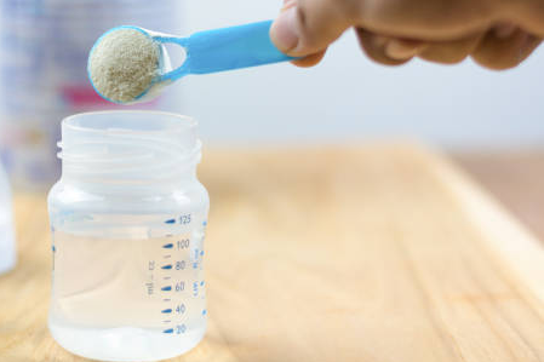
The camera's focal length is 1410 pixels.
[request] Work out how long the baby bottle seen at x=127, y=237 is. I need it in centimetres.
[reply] About 10.3 cm
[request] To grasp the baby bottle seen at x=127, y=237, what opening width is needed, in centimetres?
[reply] About 6.2 cm
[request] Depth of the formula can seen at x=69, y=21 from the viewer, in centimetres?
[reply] About 78.5 cm
